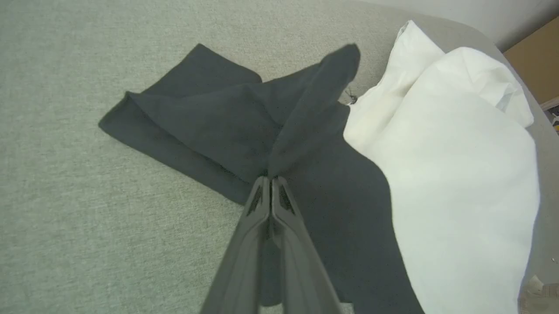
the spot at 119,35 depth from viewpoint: 205 millimetres.
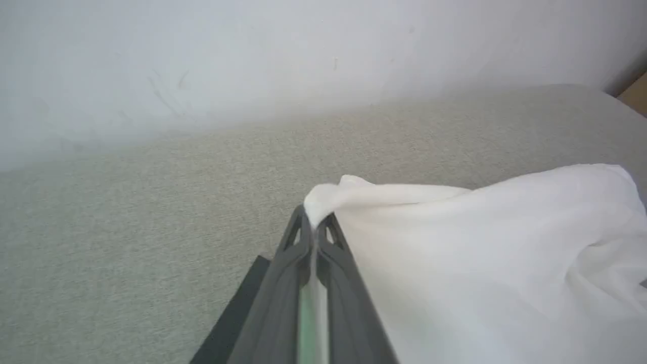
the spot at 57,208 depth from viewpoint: 223 millimetres.
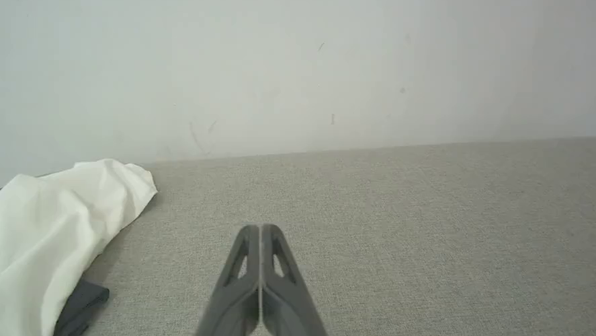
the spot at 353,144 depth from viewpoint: 669 millimetres.
